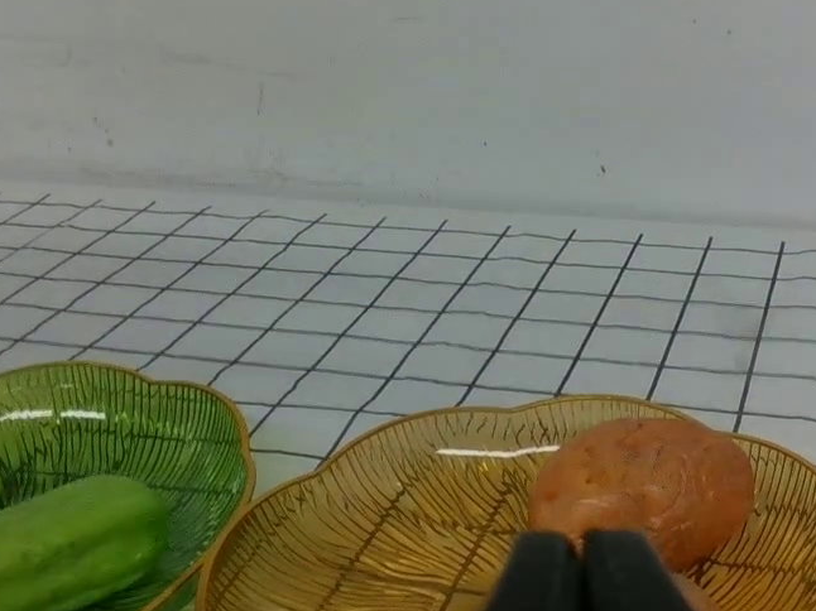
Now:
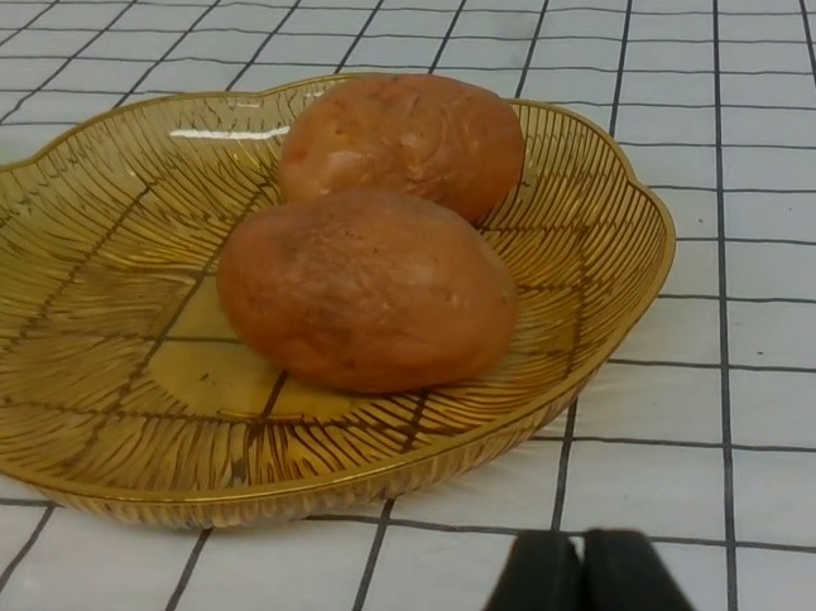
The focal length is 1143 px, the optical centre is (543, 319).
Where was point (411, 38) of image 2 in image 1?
[641, 331]
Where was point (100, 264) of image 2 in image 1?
[363, 572]
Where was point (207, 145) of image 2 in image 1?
[463, 458]
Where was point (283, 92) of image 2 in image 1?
[529, 410]
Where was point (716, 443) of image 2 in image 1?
out of view
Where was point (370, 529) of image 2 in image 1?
out of view
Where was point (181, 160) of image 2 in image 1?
[434, 462]
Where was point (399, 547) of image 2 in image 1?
out of view
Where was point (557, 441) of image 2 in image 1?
out of view
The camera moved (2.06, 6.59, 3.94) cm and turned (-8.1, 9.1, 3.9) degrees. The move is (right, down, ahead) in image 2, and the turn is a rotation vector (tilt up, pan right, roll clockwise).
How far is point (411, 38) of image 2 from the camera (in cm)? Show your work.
In image 1: (641, 331)
Lens distortion: small
Without the rotation = (641, 331) rotated by (8.1, -9.1, -3.9) degrees = (454, 168)
Shift in y = 168 - 38 = 130 px
Pixels from centre = 168 - 319 = -151 px
Depth = (focal length * move down - pixels from centre * move ahead) / shift = (1143 * 6.59 - (-151) * 3.94) / 130 = (7532.37 - (-594.94)) / 130 = 8127.31 / 130 = 62.5 cm
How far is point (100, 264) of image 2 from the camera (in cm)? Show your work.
In image 1: (363, 572)
Lens distortion: small
Without the rotation = (363, 572) rotated by (8.1, -9.1, -3.9) degrees = (189, 431)
Shift in y = 431 - 264 = 167 px
Pixels from centre = 431 - 319 = 112 px
Depth = (focal length * move down - pixels from centre * move ahead) / shift = (1143 * 6.59 - 112 * 3.94) / 167 = (7532.37 - 441.28) / 167 = 7091.09 / 167 = 42.5 cm
